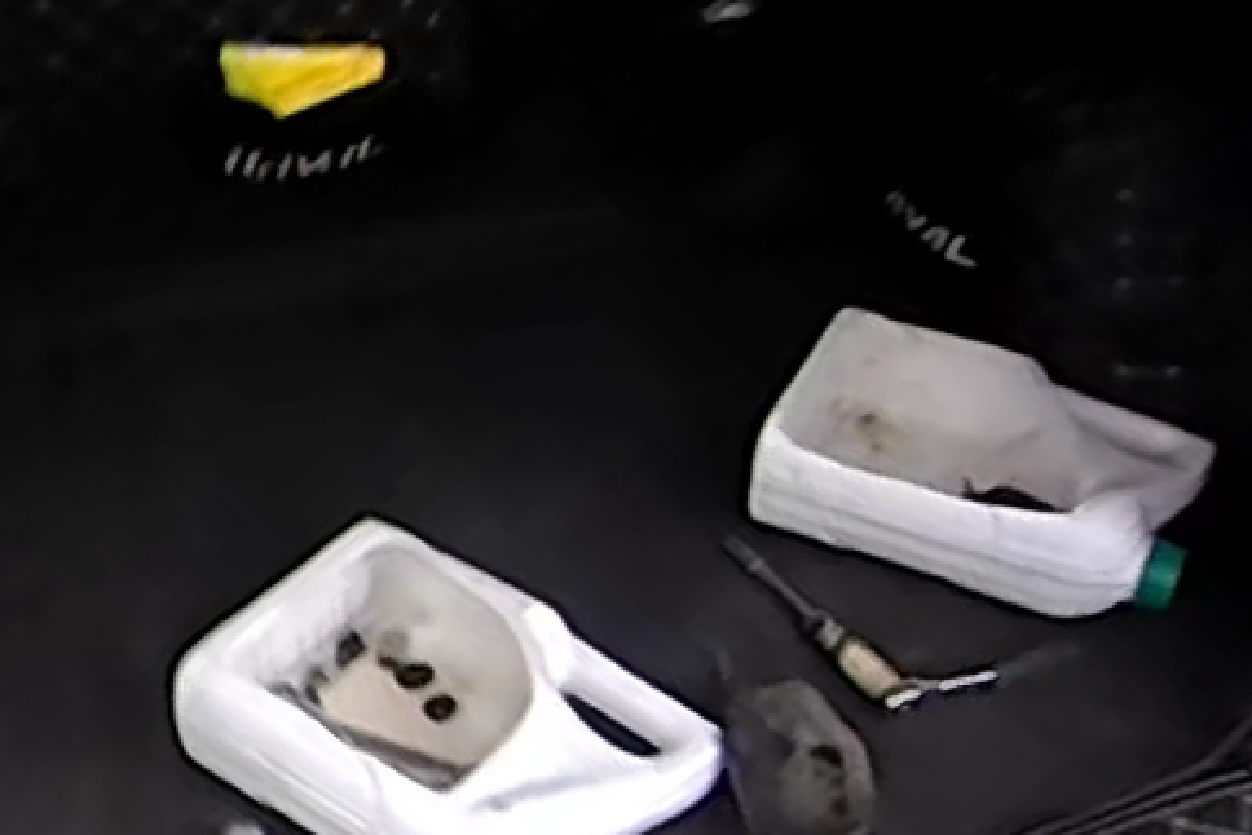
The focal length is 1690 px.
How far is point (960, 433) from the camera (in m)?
1.234
